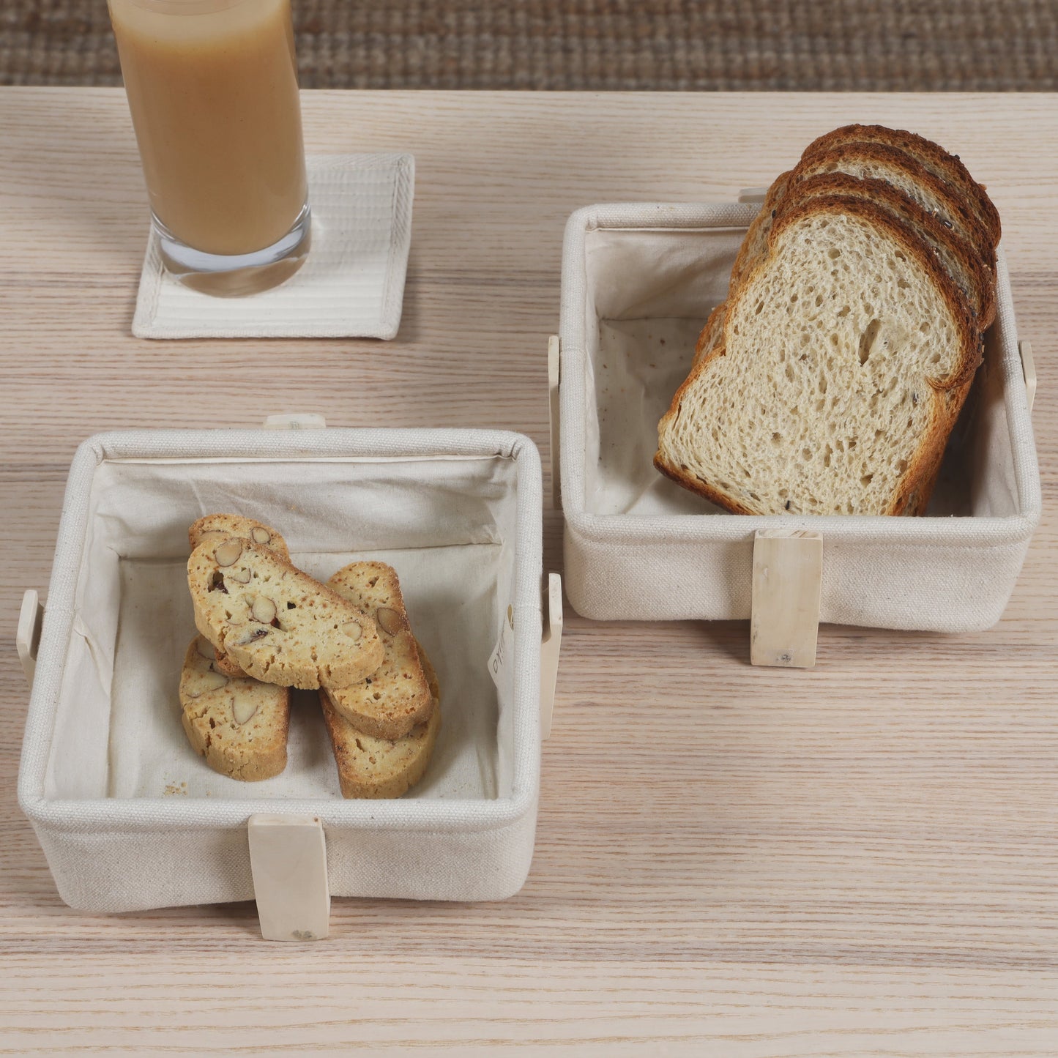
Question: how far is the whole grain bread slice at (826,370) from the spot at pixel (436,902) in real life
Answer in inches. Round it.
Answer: 9 in

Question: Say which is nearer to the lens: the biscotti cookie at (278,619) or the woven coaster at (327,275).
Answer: the biscotti cookie

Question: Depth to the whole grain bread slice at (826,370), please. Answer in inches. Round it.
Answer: 31 in

